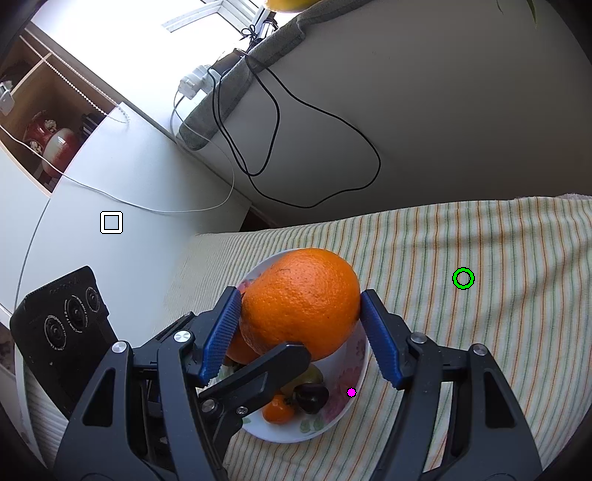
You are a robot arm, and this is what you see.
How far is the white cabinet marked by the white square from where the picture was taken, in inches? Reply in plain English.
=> About 15.6 inches.
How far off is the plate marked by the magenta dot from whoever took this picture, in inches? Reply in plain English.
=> Approximately 4.3 inches.
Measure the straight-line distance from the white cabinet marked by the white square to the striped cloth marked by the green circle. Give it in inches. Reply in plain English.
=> Roughly 23.9 inches.
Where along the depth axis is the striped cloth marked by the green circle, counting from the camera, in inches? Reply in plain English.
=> Maybe 5.0 inches.
